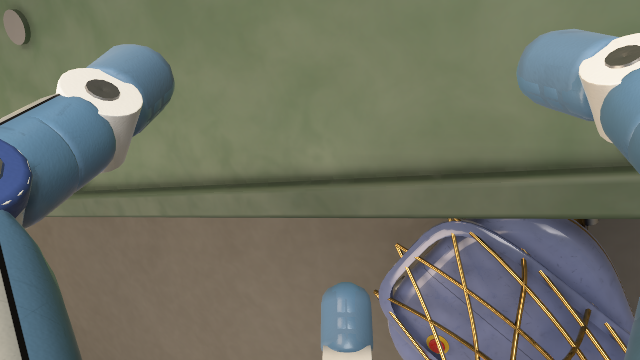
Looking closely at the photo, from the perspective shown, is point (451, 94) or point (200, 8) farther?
point (200, 8)

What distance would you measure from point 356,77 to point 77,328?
2.539 m

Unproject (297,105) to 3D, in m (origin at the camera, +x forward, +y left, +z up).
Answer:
(0.307, 0.015, 0.049)

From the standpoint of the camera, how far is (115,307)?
2.083 metres

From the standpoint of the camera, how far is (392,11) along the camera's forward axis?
0.255 meters

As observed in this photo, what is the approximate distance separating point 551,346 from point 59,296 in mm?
954

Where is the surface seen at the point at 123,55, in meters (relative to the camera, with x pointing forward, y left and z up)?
(0.108, 0.045, 0.029)

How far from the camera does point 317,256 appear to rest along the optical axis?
1395 mm

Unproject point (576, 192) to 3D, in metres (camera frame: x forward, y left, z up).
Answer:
(0.229, -0.126, -0.006)

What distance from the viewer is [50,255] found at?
2202mm

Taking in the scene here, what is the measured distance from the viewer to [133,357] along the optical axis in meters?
2.169

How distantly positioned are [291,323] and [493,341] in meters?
0.800

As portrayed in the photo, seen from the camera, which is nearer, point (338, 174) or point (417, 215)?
point (417, 215)

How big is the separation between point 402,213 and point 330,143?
0.217ft

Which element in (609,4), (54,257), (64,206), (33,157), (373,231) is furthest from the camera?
(54,257)

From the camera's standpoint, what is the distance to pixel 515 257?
2.657 feet

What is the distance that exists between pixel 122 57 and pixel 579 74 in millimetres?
99

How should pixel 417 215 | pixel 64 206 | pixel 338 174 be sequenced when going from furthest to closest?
pixel 64 206, pixel 338 174, pixel 417 215

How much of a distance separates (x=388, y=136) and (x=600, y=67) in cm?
19.2

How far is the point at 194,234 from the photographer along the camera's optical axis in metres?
1.635

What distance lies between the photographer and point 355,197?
0.959 ft

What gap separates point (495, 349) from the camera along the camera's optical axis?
2.984ft

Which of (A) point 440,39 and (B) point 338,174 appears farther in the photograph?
(B) point 338,174
